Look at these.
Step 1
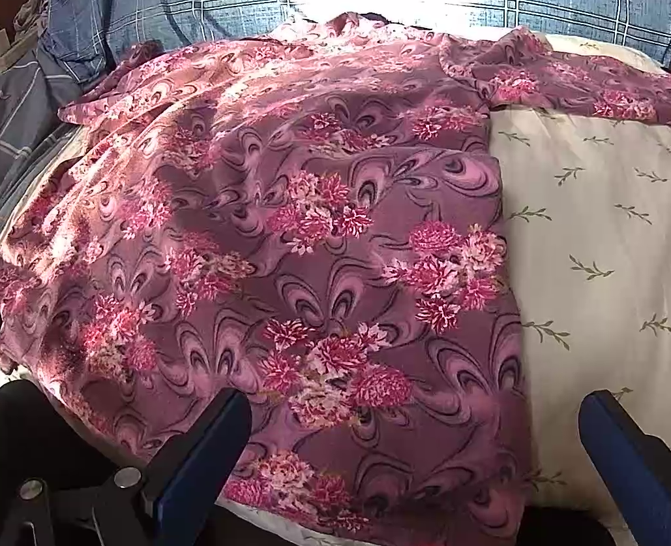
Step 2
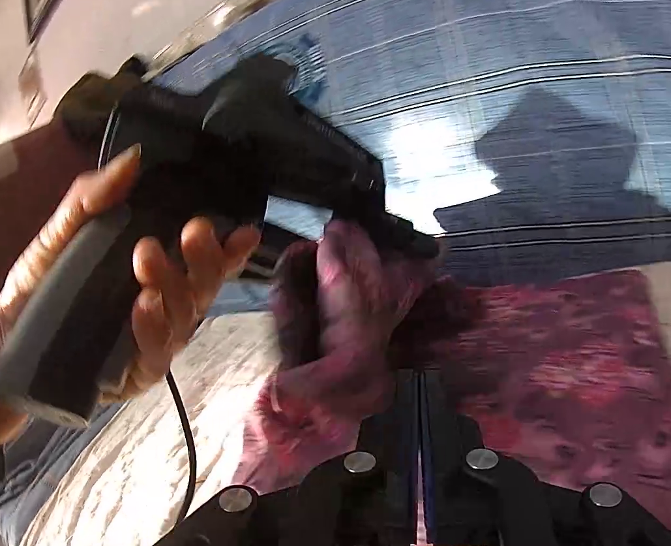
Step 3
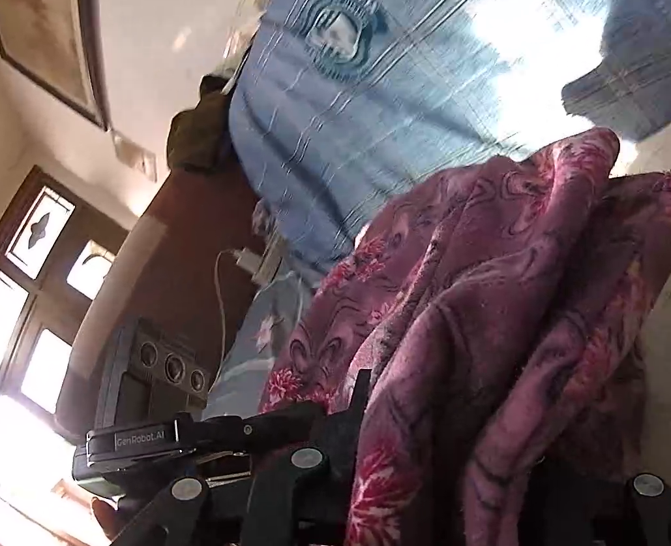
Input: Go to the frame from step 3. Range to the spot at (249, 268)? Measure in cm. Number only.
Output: 92.5
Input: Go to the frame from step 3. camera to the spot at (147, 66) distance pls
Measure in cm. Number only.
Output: 108.8
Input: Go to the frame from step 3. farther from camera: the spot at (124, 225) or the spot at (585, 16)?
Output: spot at (124, 225)
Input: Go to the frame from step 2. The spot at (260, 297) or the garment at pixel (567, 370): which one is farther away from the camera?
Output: spot at (260, 297)
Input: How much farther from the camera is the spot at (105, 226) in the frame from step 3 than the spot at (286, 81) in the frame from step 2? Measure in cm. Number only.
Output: 247.2
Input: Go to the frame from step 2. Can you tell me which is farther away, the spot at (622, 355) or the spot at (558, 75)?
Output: spot at (558, 75)
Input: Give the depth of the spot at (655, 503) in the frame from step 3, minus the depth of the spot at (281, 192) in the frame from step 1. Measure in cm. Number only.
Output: -20.8
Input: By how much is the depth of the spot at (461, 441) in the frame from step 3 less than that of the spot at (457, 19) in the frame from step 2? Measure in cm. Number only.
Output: 26.0
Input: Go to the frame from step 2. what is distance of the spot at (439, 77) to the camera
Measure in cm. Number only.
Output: 35.9
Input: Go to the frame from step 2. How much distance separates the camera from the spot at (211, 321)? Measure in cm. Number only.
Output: 52.1
